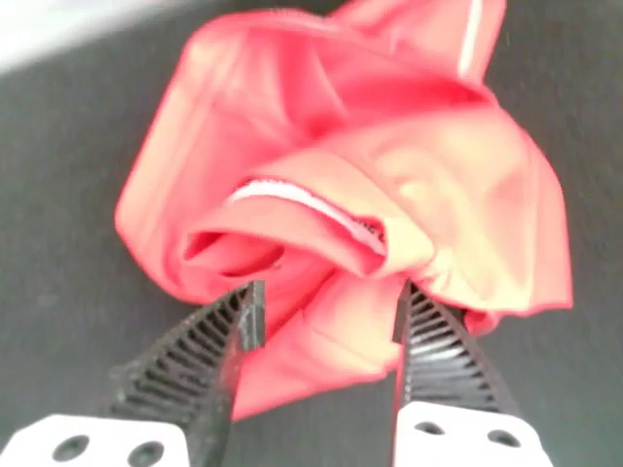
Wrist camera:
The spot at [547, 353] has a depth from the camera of 17.1 centimeters.
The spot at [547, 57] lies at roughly 20.3 centimeters from the camera.
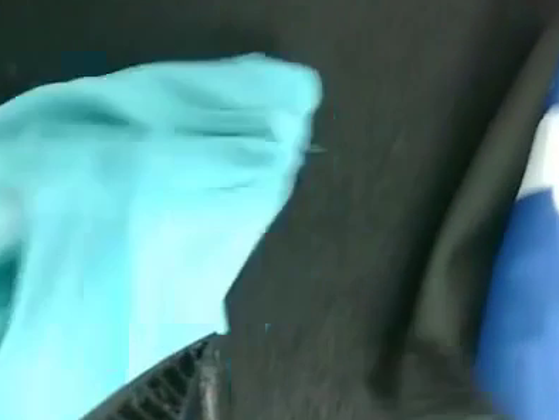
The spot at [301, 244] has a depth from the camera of 21.8 centimeters.
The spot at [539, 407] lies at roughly 17.5 centimeters from the camera.
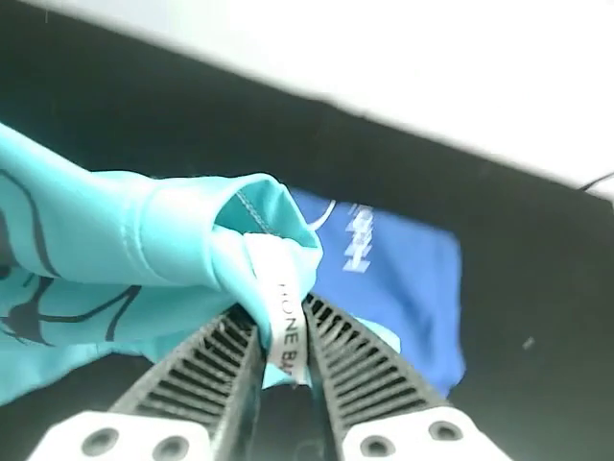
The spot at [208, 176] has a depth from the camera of 39.5 centimeters.
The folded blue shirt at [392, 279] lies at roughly 37.4 centimeters from the camera.
